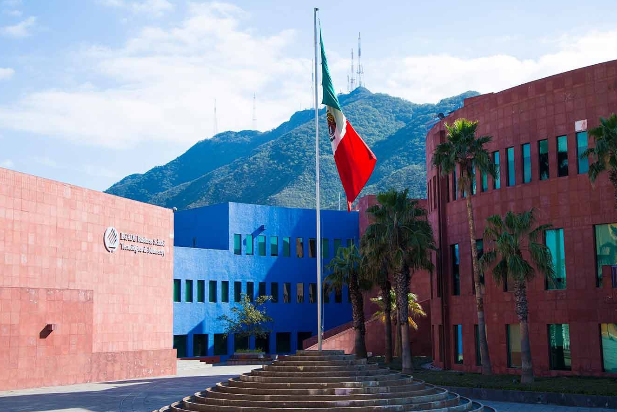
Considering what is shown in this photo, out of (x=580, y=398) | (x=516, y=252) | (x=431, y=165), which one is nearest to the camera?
(x=580, y=398)

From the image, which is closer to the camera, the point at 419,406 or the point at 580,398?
the point at 419,406

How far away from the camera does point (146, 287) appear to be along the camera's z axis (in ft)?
160

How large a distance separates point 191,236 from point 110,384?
99.5ft

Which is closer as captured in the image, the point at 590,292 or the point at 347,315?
the point at 590,292

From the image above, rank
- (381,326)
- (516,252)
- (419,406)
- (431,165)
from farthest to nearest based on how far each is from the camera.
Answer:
1. (381,326)
2. (431,165)
3. (516,252)
4. (419,406)

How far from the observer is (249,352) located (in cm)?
6162

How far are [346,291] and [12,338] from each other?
4317 centimetres

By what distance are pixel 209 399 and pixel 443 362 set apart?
2413 centimetres

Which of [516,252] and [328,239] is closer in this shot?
[516,252]

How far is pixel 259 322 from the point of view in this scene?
64.1 meters

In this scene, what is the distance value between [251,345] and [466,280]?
3000 centimetres

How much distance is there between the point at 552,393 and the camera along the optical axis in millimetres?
27829

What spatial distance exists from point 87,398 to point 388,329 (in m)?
22.4

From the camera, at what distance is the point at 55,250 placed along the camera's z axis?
3959 cm

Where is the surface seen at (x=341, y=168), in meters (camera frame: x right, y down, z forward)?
(1.08, -1.21, 24.32)

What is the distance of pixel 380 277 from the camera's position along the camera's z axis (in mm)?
45039

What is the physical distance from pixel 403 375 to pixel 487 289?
54.9 feet

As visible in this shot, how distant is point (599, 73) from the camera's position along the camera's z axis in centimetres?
3422

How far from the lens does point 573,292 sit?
34295 millimetres

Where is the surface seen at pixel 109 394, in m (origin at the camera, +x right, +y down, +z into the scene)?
(-8.92, 8.42, 33.29)

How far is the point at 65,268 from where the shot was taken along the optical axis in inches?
1594

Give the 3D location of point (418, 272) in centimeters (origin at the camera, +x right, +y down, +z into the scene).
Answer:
(898, 538, 6068)
